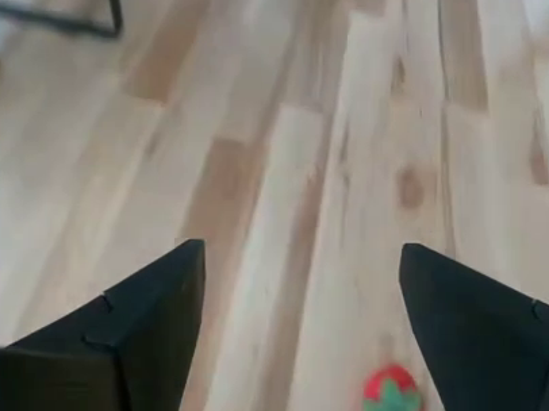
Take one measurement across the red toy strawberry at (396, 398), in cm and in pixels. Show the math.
Real span ≈ 3.0 cm
Edges: (364, 398), (419, 398)
Span in the image = 419 - 364 = 55 px
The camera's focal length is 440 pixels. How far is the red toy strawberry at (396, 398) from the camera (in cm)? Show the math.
Depth = focal length · real span / span in the image = 440 · 3.0 / 55 = 24.0 cm
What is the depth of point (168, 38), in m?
0.385
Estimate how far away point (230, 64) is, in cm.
37.7
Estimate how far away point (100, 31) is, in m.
0.379
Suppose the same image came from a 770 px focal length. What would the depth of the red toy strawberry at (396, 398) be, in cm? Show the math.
Depth = focal length · real span / span in the image = 770 · 3.0 / 55 = 42.0 cm
